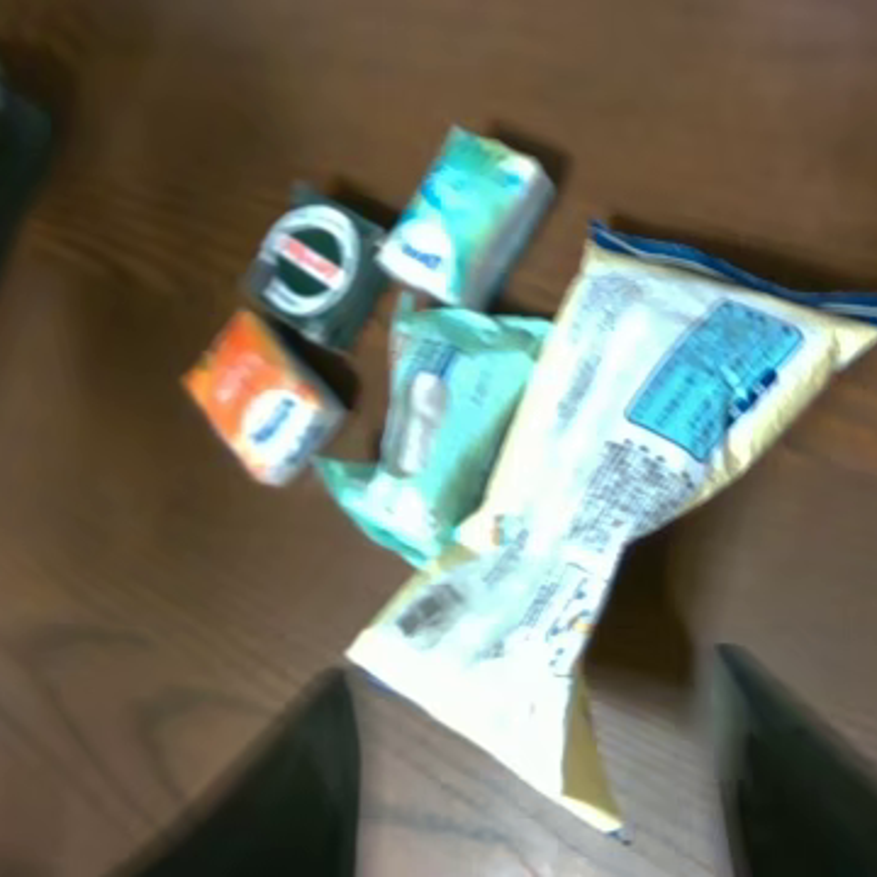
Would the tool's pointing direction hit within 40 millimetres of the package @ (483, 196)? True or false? True
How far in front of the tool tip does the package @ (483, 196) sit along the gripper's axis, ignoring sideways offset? 0.285 metres
